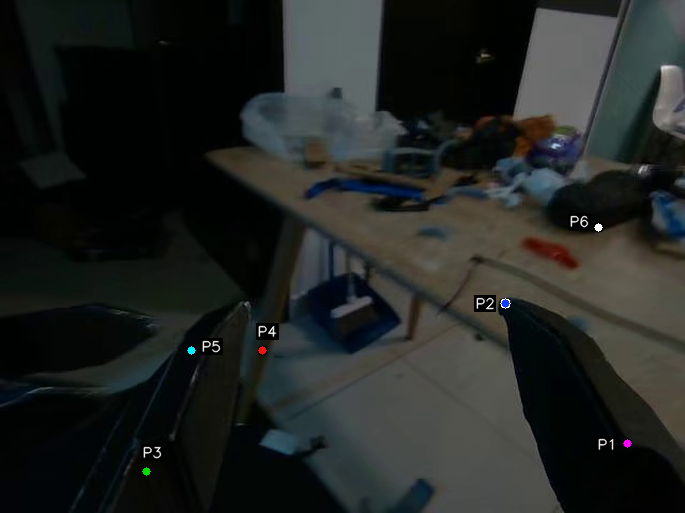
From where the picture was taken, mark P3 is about 6.4 centimetres away.
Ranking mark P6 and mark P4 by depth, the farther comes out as mark P4.
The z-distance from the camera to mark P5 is 8.4 centimetres.
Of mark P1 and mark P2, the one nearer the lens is mark P1.
